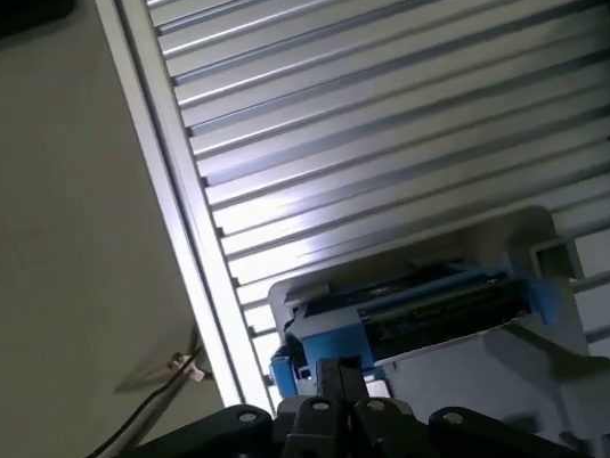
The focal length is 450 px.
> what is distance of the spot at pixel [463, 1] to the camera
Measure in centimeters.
It's about 35.6 centimeters away.
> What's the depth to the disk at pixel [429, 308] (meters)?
The disk at pixel [429, 308] sits about 0.200 meters away.
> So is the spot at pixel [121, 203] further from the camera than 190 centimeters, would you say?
nope
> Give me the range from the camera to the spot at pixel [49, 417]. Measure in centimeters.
The spot at pixel [49, 417] sits about 127.4 centimeters away.
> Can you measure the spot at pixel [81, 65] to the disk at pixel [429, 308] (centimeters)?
Just about 132.6 centimeters.
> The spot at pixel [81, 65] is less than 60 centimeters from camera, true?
nope
